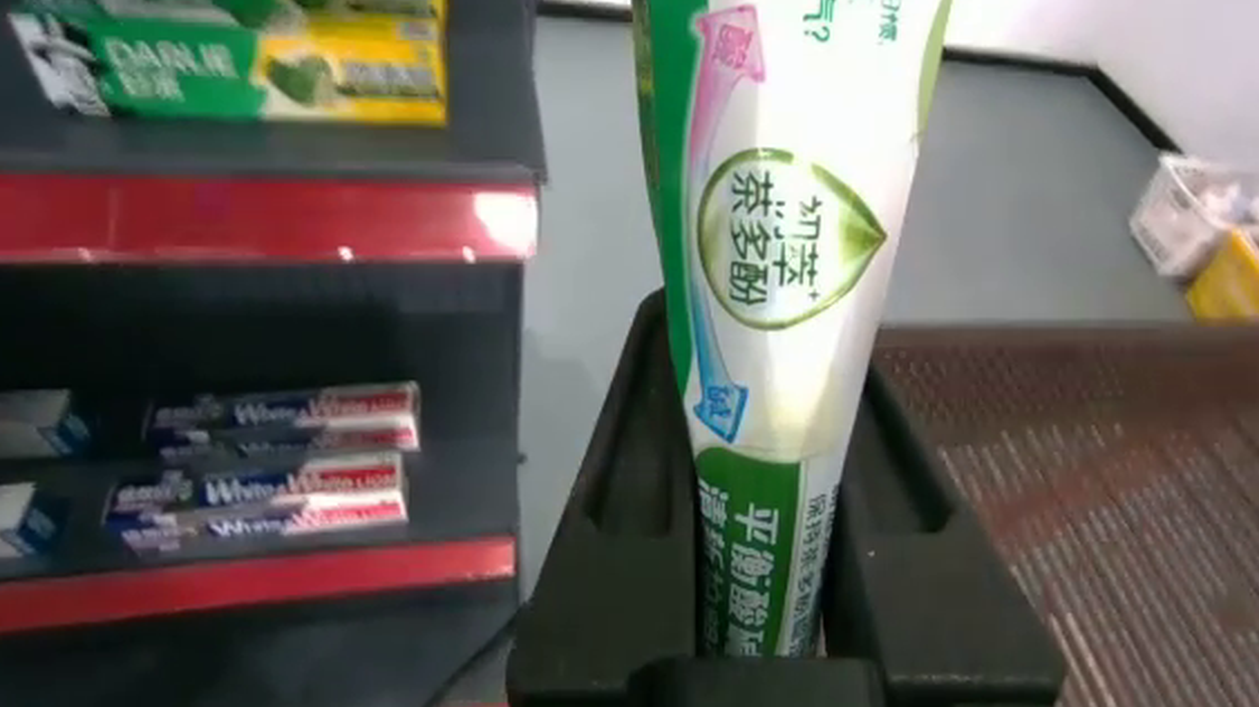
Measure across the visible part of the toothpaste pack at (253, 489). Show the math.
Actual size ≈ 5.9 cm
Opposite edges: (251, 465), (257, 532)
Size in the image = √((257 - 251)² + (532 - 465)²) = 67 px
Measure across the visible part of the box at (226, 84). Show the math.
Actual size ≈ 4.9 cm
Opposite edges: (224, 118), (231, 24)
Size in the image = √((231 - 224)² + (118 - 24)²) = 94 px
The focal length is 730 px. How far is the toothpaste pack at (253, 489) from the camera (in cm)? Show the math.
Depth = focal length × actual size / size in the image = 730 × 5.9 / 67 = 64.3 cm
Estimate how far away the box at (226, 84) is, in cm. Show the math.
Depth = focal length × actual size / size in the image = 730 × 4.9 / 94 = 38.1 cm
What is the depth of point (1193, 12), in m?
2.437
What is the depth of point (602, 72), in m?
2.170
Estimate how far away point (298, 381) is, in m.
0.773
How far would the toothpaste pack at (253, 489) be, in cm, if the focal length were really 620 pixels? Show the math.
Depth = focal length × actual size / size in the image = 620 × 5.9 / 67 = 54.6 cm
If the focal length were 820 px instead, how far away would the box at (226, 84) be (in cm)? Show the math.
Depth = focal length × actual size / size in the image = 820 × 4.9 / 94 = 42.7 cm
